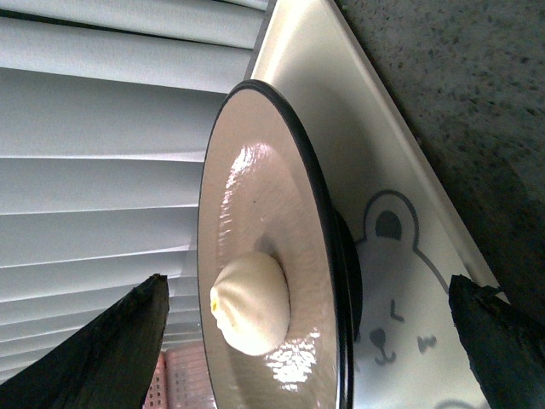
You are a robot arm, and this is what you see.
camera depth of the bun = 18.0 centimeters
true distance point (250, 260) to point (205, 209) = 10.0 centimeters
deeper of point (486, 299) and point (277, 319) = point (277, 319)
